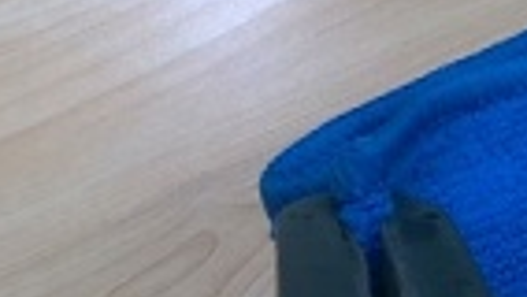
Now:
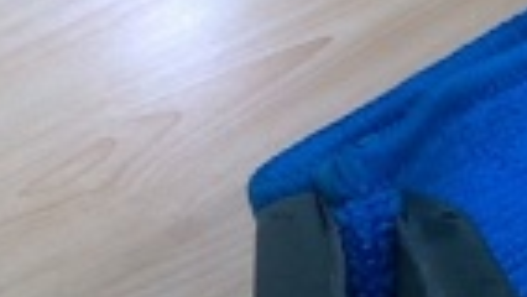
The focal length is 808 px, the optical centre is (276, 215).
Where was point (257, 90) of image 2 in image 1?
hidden
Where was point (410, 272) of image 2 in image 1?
on the gripper
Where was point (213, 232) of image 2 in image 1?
out of view
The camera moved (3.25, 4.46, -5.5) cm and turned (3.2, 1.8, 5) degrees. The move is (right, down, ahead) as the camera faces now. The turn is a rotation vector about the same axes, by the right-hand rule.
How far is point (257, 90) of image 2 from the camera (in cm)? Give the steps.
In image 1: hidden, so can't triangulate
Estimated depth ~ 29.2 cm
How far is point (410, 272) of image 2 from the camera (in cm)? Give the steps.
In image 1: it moves with the camera, so can't triangulate
Estimated depth ~ 8.6 cm
